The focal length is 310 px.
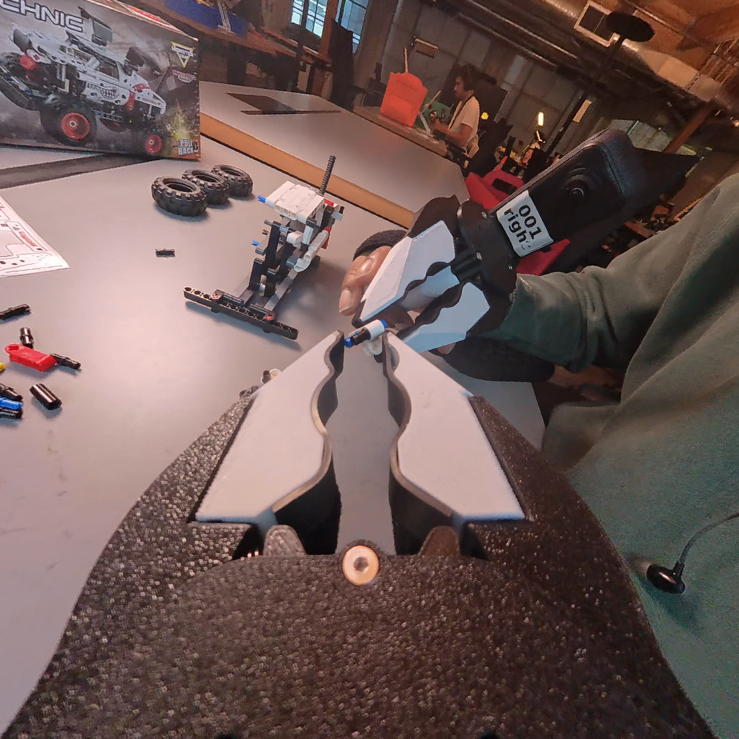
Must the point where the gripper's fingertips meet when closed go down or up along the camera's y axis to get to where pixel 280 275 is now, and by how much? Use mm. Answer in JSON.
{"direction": "up", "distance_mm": 84}

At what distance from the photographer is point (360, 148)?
88.2cm

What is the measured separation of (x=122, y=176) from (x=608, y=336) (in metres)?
0.614

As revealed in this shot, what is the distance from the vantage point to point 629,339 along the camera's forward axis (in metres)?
0.347

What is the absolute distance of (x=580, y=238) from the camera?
36.97 inches

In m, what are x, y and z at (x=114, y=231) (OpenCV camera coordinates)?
(-0.250, -0.135, 0.304)

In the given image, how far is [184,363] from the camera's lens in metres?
0.229

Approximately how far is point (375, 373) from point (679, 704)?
0.853ft

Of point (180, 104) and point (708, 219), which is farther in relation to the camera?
point (180, 104)

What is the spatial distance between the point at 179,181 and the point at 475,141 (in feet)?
12.292

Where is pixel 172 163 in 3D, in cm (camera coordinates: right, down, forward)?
(-29.1, -30.5, 45.8)

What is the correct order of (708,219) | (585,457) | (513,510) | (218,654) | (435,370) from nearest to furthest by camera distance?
1. (218,654)
2. (513,510)
3. (435,370)
4. (585,457)
5. (708,219)

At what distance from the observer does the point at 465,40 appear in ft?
14.878

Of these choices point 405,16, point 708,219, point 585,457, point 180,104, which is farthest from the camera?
point 405,16

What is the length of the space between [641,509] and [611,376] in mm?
292

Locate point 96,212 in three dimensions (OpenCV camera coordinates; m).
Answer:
(-0.277, -0.160, 0.315)

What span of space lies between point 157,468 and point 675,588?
0.284 meters

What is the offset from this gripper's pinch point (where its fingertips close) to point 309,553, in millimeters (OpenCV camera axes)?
(-33, 116, 18)

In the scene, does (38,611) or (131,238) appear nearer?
(38,611)

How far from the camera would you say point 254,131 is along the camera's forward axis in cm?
60.4

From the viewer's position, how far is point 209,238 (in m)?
0.356

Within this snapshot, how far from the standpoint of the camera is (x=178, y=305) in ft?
0.873

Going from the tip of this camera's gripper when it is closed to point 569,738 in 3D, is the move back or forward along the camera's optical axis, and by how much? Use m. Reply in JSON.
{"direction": "back", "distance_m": 0.116}

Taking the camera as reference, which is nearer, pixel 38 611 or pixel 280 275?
pixel 38 611

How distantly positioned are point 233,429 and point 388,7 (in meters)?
6.657

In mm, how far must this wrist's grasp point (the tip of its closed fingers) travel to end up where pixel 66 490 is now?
168

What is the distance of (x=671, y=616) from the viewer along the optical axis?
165mm
